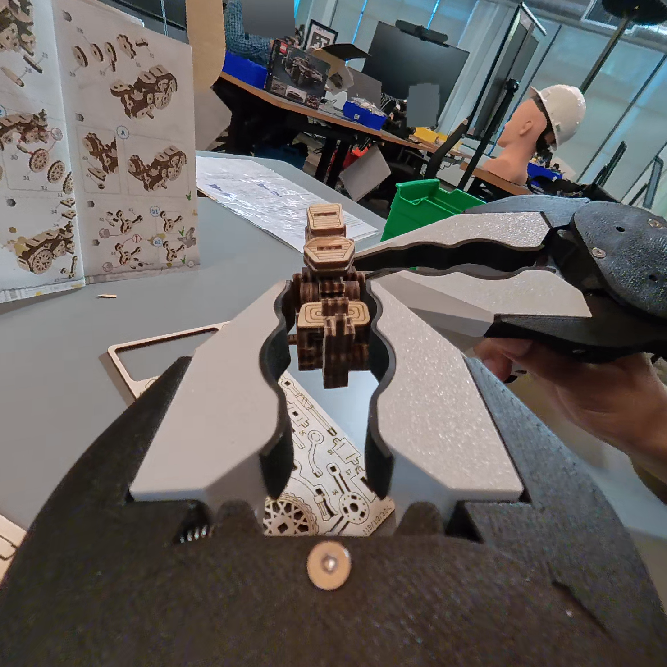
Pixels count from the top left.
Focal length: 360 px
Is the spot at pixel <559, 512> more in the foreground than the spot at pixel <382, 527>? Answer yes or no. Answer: yes
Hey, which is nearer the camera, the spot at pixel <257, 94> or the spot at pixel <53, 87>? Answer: spot at pixel <53, 87>
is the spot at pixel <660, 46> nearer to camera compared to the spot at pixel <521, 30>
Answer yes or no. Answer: no
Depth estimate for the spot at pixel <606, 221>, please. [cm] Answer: 17.2
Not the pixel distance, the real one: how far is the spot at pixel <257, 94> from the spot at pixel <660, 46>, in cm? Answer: 550.2
